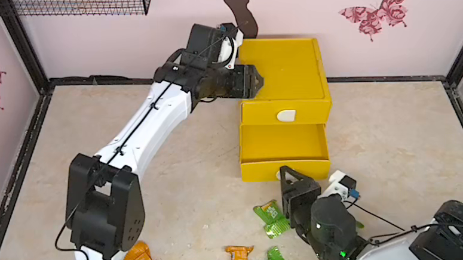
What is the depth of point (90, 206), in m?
0.589
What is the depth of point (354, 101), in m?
1.188
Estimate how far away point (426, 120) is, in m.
1.157
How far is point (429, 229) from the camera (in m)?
0.549
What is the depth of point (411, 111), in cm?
117.4
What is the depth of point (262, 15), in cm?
113.7
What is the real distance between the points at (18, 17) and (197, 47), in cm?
61.3
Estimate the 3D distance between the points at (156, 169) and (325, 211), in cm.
48.5
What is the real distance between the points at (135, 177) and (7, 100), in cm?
67.5
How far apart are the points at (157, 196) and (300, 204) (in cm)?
35.7
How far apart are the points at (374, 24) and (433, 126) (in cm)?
31.3
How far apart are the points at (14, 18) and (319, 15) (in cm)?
77.3
